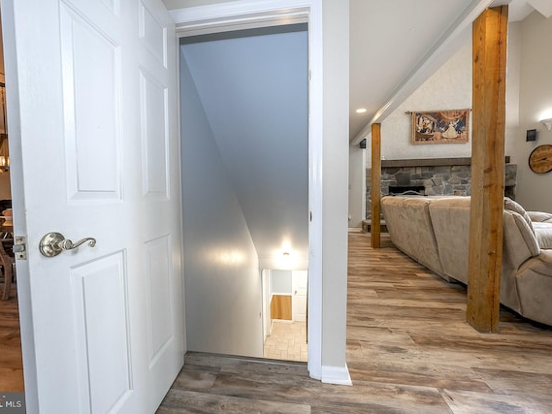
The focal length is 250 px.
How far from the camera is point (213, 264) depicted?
2408 mm

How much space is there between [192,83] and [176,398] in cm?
210

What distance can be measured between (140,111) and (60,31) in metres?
0.38

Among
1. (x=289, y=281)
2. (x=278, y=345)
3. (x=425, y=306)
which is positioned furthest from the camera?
(x=289, y=281)

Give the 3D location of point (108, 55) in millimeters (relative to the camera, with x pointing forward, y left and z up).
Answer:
(890, 622, 560)

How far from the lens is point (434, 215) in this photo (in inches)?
107

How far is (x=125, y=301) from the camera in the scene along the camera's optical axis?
38.8 inches

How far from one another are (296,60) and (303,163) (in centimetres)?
100

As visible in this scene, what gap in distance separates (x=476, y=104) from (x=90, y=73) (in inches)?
92.7

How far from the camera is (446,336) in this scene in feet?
5.89

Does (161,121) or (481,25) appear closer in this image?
(161,121)

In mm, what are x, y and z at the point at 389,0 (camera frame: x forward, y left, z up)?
(1771, -802, 1467)

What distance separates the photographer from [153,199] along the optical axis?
1181mm

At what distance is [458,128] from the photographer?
6.37 metres

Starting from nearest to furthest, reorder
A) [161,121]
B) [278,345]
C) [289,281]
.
[161,121]
[278,345]
[289,281]

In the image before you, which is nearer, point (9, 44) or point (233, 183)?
point (9, 44)

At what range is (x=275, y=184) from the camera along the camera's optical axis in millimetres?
2899

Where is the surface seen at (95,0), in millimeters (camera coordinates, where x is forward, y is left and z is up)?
(833, 628, 717)

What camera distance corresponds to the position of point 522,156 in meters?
6.32

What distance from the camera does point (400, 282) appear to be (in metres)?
2.84

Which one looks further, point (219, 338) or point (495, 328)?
point (219, 338)

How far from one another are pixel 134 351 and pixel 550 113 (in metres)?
8.52

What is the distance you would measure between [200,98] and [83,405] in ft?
6.65
